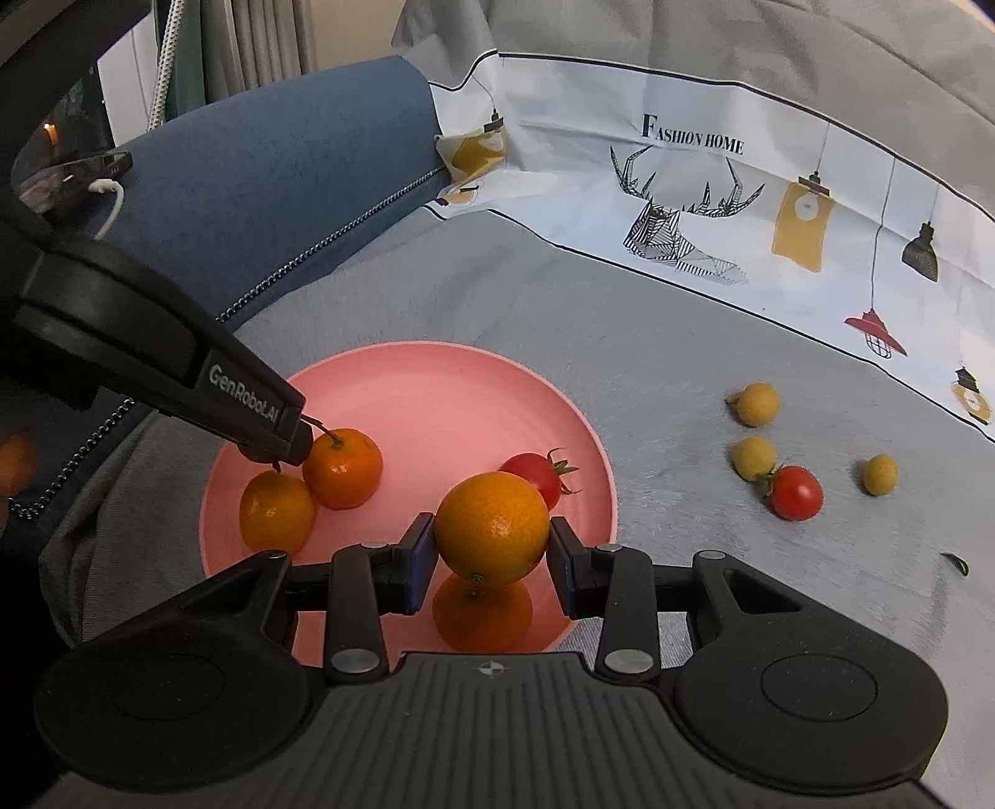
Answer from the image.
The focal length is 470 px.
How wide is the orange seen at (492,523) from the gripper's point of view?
Approximately 0.033 m.
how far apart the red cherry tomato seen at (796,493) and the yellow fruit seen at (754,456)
Estimated: 0.035 m.
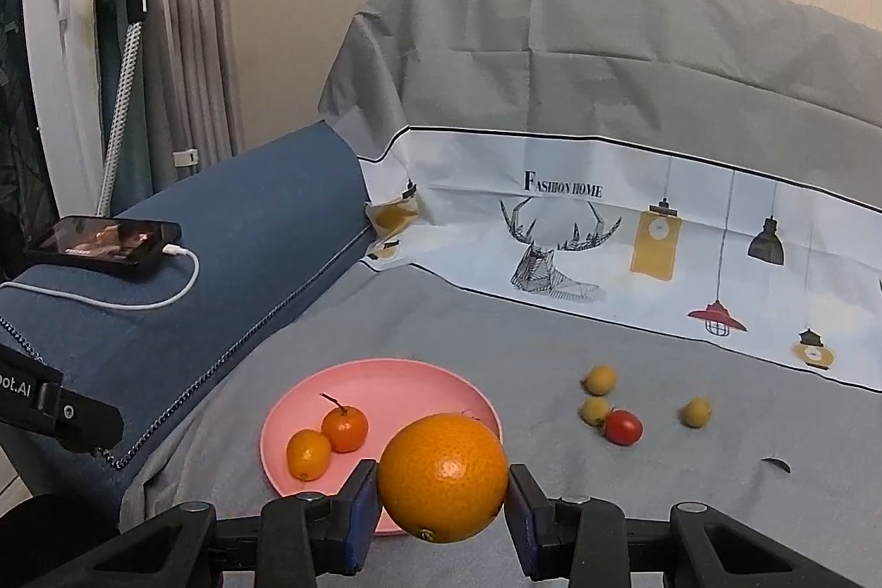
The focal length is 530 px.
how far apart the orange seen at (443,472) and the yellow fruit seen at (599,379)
Estimated: 0.411 m.
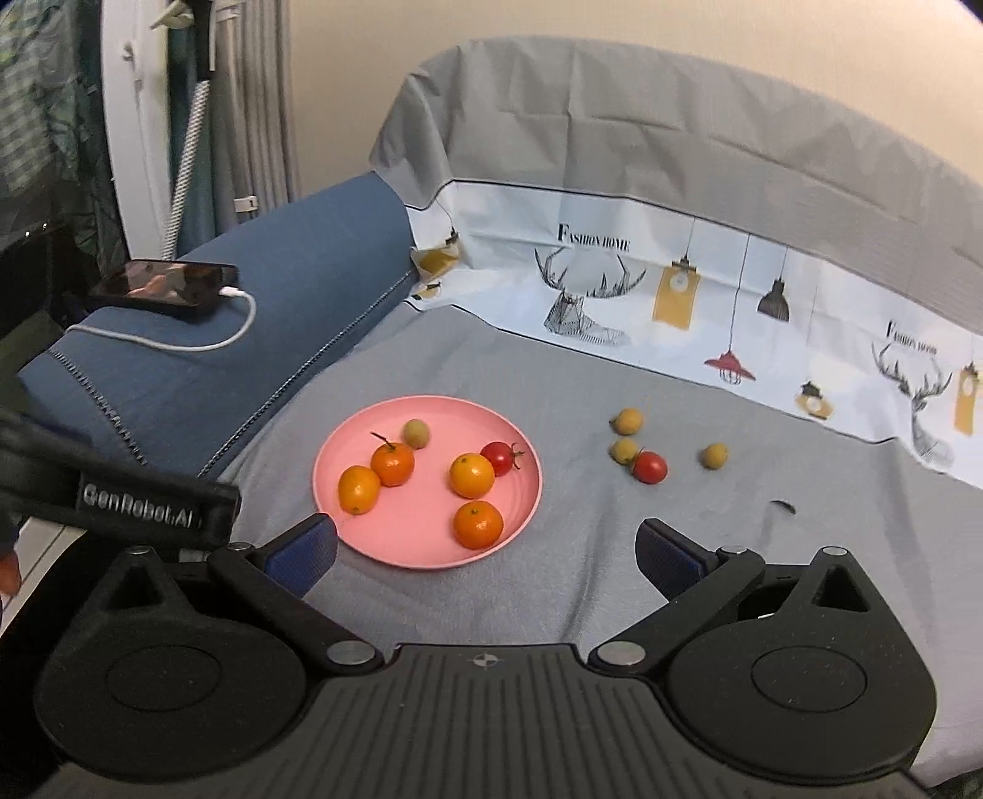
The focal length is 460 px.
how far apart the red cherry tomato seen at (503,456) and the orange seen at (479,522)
Estimated: 0.082 m.
